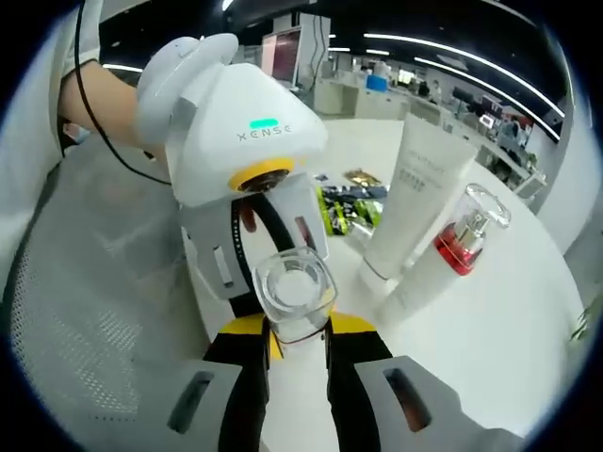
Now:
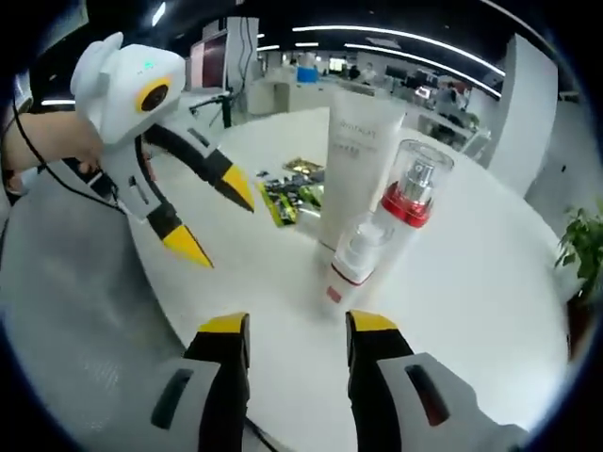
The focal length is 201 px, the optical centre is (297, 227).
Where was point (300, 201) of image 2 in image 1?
[353, 214]
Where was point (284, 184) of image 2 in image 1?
[341, 192]
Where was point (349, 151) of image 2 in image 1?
[414, 181]
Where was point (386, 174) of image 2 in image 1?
[446, 213]
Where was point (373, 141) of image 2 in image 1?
[440, 178]
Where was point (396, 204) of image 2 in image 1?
[447, 247]
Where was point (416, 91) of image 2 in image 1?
[480, 119]
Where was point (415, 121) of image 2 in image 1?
[476, 149]
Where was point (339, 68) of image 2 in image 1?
[408, 81]
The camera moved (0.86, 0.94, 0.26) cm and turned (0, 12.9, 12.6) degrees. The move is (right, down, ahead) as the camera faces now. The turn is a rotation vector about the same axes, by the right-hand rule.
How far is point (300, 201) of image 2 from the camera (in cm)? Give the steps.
Match in image 1: (353, 214)
Lens distortion: small
Without the rotation = (353, 214) rotated by (0, -12.9, -12.6) degrees = (303, 208)
Disparity in y = 208 - 201 = 7 px, too small to triangulate
Depth by eye ≈ 32.0 cm
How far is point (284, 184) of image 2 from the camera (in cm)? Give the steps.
Match in image 1: (341, 192)
Lens distortion: small
Without the rotation = (341, 192) rotated by (0, -12.9, -12.6) degrees = (287, 189)
Disparity in y = 189 - 184 = 5 px, too small to triangulate
Depth by eye ≈ 35.7 cm
